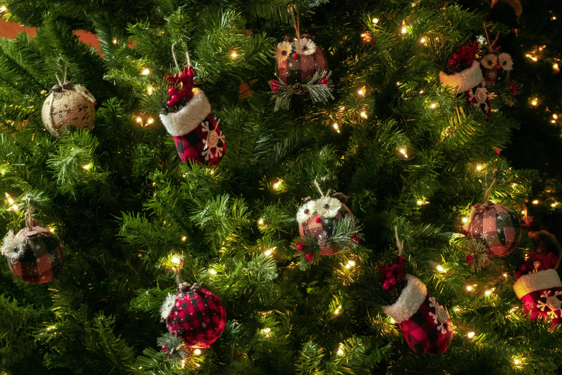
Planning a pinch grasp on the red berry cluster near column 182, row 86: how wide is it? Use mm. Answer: 42
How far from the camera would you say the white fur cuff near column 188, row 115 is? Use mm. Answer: 986
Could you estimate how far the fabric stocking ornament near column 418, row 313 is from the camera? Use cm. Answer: 101.7
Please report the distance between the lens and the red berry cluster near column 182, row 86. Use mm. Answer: 988
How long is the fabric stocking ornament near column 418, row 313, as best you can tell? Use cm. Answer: 18.7
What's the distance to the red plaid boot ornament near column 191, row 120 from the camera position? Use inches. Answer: 39.0
